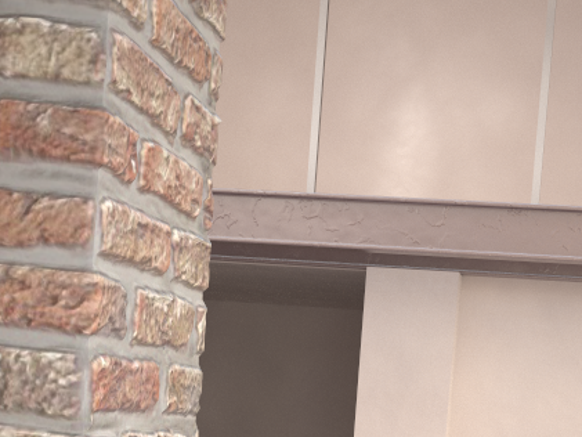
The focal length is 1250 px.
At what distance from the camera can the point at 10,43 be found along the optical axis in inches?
50.5

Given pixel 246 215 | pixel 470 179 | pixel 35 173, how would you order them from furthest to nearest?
pixel 470 179
pixel 246 215
pixel 35 173

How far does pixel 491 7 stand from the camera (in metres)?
7.58

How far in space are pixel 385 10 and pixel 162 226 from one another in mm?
6419

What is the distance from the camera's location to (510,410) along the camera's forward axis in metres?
5.42

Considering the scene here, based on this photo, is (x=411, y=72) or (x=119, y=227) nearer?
(x=119, y=227)

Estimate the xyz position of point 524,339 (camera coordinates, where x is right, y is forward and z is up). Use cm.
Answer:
(102, 546, -52)

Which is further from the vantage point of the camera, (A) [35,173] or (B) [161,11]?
(B) [161,11]

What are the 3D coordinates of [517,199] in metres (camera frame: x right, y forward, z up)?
(1.31, 7.38, 0.10)

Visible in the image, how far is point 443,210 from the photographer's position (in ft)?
16.1

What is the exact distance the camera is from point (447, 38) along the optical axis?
761 centimetres

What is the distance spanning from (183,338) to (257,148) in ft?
20.5

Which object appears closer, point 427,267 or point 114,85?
point 114,85

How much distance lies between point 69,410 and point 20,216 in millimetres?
194

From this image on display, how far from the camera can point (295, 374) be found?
8.09 m

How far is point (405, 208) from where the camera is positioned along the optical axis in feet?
16.2

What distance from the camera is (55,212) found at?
1.25 m

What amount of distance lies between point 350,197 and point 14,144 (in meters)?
3.72

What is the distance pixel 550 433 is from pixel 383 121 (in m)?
2.74

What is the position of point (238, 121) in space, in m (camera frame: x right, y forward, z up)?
(-0.31, 7.79, 0.56)

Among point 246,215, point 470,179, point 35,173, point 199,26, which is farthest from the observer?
point 470,179

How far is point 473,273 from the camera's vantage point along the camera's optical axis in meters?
5.50

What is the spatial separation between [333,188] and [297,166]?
0.84 ft
